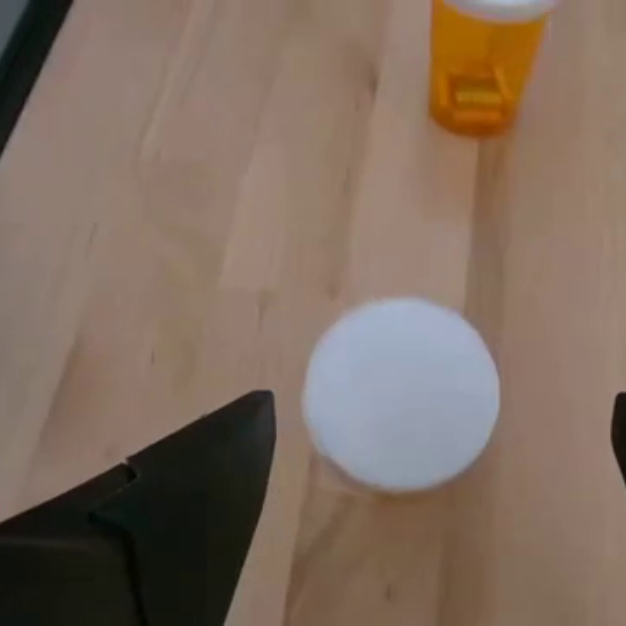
Q: Scanning the photo bottom row first and moving up, which gets encountered later, the bottle @ column 489, row 32 or the white cap @ column 399, row 400?
A: the bottle
Q: In a re-render with exponential distance fog, which would show weaker contrast, the white cap @ column 399, row 400 or the bottle @ column 489, row 32?
A: the bottle
